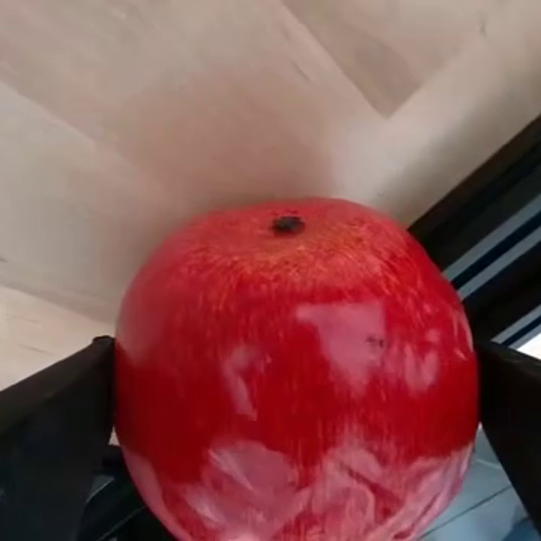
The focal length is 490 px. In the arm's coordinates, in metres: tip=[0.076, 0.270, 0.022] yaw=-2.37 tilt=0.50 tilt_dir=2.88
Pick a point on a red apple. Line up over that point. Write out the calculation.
Red apple: at (296, 374)
Spot straight below the gripper: (301, 356)
Gap right in the picture: about -0.010 m
Gap up in the picture: about 0.025 m (as if seen from straight overhead; perspective puts the point's pixel below the landing spot)
Picture right, in the arm's axes = (cos(yaw), sin(yaw)) = (cos(-2.37), sin(-2.37)) = (-0.717, -0.697)
Picture up, in the arm's axes = (-sin(yaw), cos(yaw)) = (0.697, -0.717)
Move = gap right * picture right + gap up * picture up = -0.010 * (-0.717, -0.697) + 0.025 * (0.697, -0.717) = (0.025, -0.011) m
New position = tip + move = (0.076, 0.270) + (0.025, -0.011) = (0.101, 0.259) m
Distance to move = sqrt(0.025^2 + (-0.011)^2) = 0.027 m
Lined up before the move (within 0.02 m)? 0.027 >= 0.02, so no
